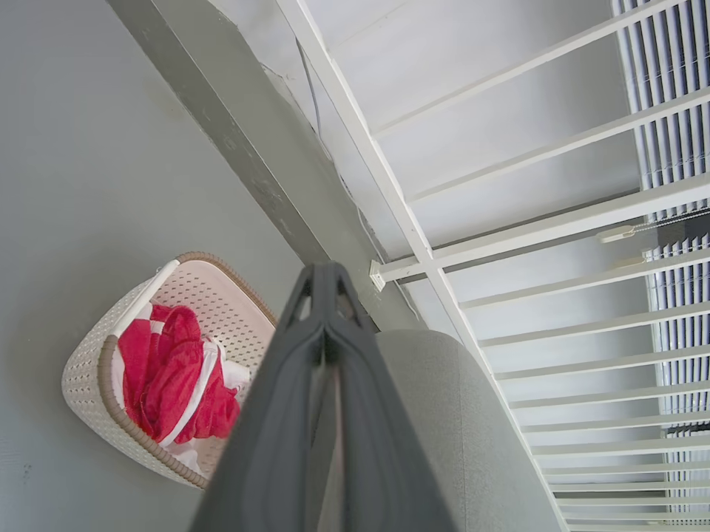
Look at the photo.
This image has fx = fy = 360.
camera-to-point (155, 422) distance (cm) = 39.0
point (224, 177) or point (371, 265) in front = point (224, 177)
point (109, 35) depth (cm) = 54.4
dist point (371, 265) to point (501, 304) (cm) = 38.6
